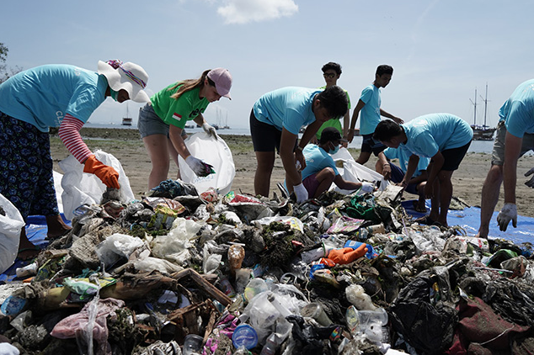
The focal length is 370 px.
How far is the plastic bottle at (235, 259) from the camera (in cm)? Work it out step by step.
Endpoints: (235, 243), (235, 271)
Physical span ≈ 15.9 cm
Apparent span = 271 - 243 = 28 px
Distance = focal length * physical span / apparent span = 370 * 15.9 / 28 = 210.1 cm
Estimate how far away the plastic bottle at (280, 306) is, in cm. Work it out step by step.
Endpoints: (268, 295), (289, 316)
Physical span ≈ 14.3 cm
Apparent span = sqrt((289 - 268)^2 + (316 - 295)^2) = 30 px
Distance = focal length * physical span / apparent span = 370 * 14.3 / 30 = 176.4 cm
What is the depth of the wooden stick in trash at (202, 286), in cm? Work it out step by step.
Endpoints: (174, 273), (231, 303)
Physical span ≈ 34.3 cm
Apparent span = sqrt((231 - 174)^2 + (303 - 273)^2) = 64 px
Distance = focal length * physical span / apparent span = 370 * 34.3 / 64 = 198.3 cm
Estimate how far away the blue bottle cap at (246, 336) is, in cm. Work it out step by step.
Endpoints: (231, 337), (258, 337)
Physical span ≈ 12.2 cm
Apparent span = 258 - 231 = 27 px
Distance = focal length * physical span / apparent span = 370 * 12.2 / 27 = 167.2 cm
